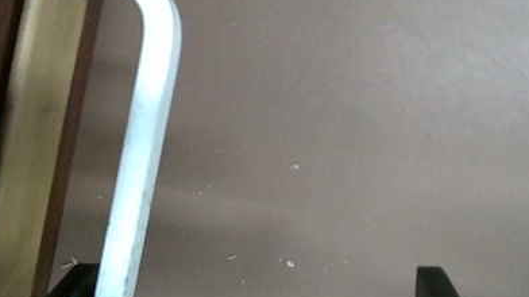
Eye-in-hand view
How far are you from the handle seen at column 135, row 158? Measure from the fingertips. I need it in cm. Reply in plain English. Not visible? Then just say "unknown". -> The Euclidean distance from the gripper fingertips to the handle seen at column 135, row 158 is 6.6 cm.
